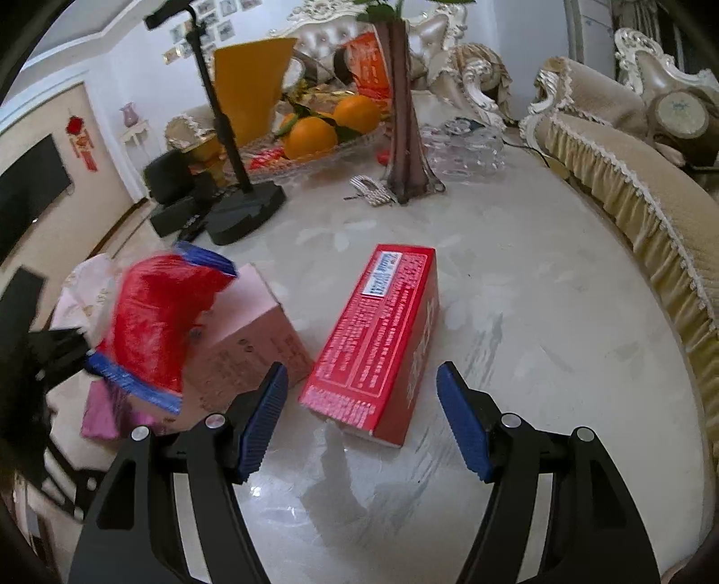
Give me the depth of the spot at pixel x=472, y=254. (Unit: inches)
Roughly 8.2 inches.

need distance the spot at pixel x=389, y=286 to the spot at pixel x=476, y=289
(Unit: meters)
Just about 0.083 meters.

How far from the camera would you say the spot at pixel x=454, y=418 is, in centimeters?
Estimated at 9.2 centimeters.

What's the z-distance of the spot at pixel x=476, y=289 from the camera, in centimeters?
18.4 centimeters.

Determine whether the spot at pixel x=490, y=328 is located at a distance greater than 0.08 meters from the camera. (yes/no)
Yes.

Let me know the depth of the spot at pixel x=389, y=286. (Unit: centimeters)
Its depth is about 13.4 centimeters.

